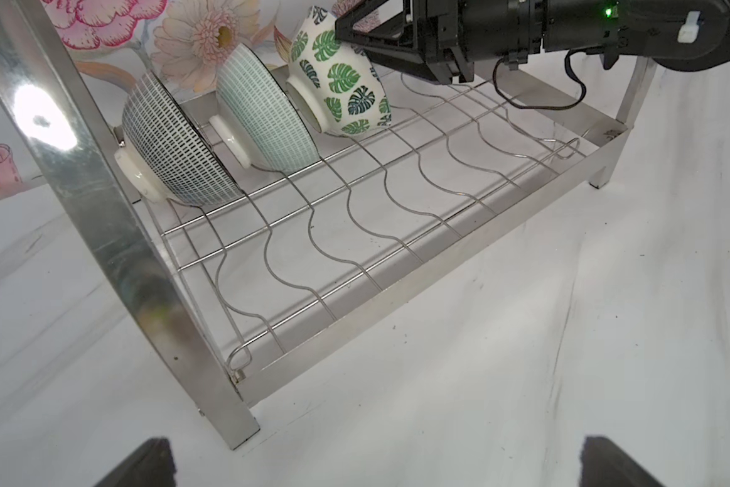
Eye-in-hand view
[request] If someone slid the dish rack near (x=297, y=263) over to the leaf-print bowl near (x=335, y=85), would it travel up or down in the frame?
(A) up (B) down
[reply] A
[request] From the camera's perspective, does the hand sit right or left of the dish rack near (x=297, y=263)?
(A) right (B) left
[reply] A
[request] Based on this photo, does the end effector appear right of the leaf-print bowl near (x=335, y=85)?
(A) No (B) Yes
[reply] B
